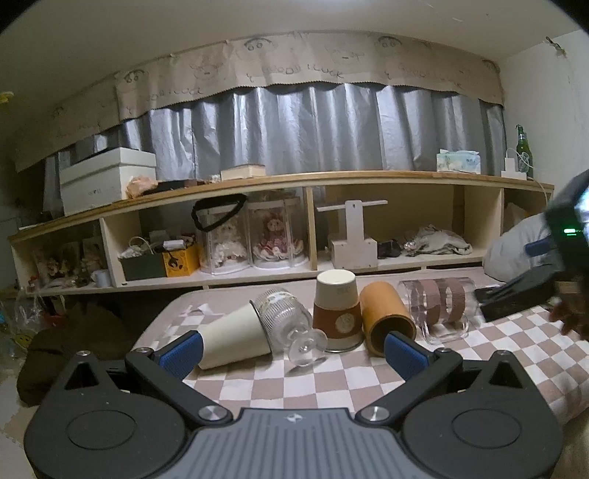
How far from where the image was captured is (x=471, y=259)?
803 millimetres

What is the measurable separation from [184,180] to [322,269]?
49.4 cm

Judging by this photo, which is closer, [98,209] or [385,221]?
[98,209]

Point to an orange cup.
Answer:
[387,317]

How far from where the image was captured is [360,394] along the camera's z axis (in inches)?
11.68

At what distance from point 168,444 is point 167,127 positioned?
1202mm

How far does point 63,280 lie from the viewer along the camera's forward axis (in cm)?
89.9

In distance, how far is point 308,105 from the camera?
0.95 m

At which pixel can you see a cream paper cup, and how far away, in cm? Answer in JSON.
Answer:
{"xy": [232, 341], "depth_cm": 35.2}

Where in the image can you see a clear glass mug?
(438,308)

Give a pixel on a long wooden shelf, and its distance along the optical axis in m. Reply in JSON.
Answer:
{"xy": [328, 221], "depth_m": 0.927}

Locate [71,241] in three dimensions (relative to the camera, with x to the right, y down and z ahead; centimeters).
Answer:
(-108.9, -13.6, 101.1)

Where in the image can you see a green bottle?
(523, 151)

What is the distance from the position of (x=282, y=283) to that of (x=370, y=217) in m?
0.46

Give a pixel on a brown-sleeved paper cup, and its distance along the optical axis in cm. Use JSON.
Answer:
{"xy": [337, 308], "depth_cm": 37.2}

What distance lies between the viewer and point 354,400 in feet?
0.95

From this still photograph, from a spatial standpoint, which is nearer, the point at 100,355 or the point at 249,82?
the point at 100,355

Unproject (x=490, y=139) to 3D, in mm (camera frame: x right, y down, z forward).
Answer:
(944, -622, 961)

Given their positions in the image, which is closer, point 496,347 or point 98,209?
point 496,347

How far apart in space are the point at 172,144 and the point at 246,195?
0.46m

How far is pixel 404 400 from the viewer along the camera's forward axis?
6.2 cm

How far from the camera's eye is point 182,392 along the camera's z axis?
0.07 metres

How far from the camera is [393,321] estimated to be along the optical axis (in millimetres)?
372
